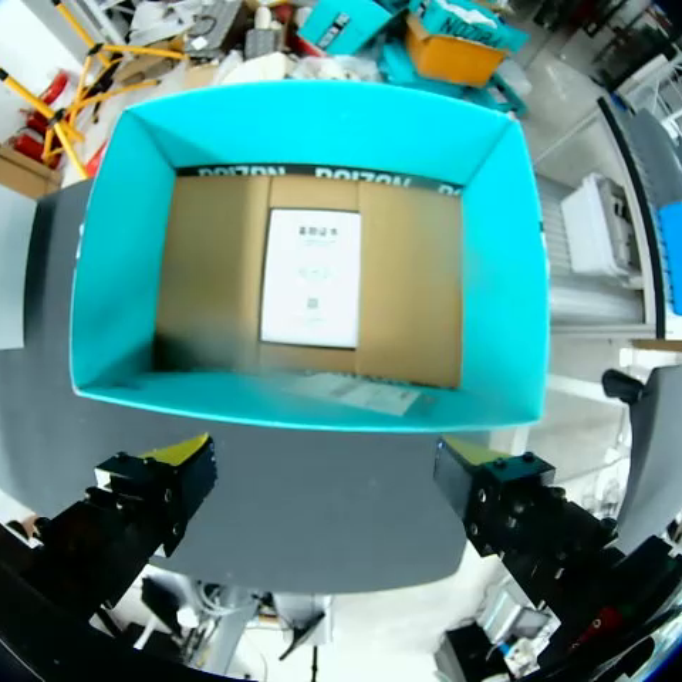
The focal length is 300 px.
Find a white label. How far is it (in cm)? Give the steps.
Location: (311, 279)
Endpoints: (308, 345), (314, 210)
Apparent size = √((314 - 308)² + (345 - 210)²) = 135 px
Real size ≈ 16.3 cm
Distance = focal length · real size / apparent size = 300 · 16.3 / 135 = 36.2 cm
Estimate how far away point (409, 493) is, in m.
0.351
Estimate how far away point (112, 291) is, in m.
0.244
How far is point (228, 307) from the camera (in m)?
0.343
